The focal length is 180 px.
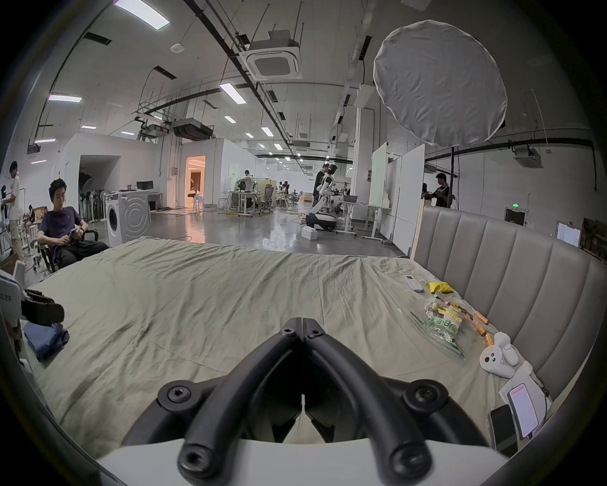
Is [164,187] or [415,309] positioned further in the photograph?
[164,187]

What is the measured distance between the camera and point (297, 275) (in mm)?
724

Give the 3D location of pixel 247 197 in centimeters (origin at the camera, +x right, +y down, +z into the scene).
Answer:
(-191.4, -154.6, 581.1)

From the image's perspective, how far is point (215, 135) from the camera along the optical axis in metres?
6.095

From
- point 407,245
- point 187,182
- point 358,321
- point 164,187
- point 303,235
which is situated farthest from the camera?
point 187,182

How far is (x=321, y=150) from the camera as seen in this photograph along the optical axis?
22.855 ft

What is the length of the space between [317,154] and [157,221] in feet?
21.312

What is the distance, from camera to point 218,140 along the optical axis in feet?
19.521

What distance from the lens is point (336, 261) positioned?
2.984 feet

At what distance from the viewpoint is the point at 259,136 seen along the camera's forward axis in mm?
6742

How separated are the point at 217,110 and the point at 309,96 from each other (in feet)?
11.954

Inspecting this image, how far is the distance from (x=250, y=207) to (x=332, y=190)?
3.263 metres

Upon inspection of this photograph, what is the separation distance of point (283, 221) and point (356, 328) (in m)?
4.575

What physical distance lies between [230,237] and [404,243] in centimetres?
307.6

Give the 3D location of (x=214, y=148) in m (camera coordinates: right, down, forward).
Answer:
(-3.581, -3.821, 6.008)

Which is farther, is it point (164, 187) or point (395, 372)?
point (164, 187)

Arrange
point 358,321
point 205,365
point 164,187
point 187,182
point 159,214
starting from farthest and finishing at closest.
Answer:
point 187,182
point 164,187
point 159,214
point 358,321
point 205,365

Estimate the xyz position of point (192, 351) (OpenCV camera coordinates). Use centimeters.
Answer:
(-24.1, 23.4, 29.5)

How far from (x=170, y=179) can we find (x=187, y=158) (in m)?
1.134

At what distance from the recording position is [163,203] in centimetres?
561.1

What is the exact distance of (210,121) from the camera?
553.8 centimetres

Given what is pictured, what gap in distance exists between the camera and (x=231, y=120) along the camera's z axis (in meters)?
5.795

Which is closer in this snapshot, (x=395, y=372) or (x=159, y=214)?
(x=395, y=372)
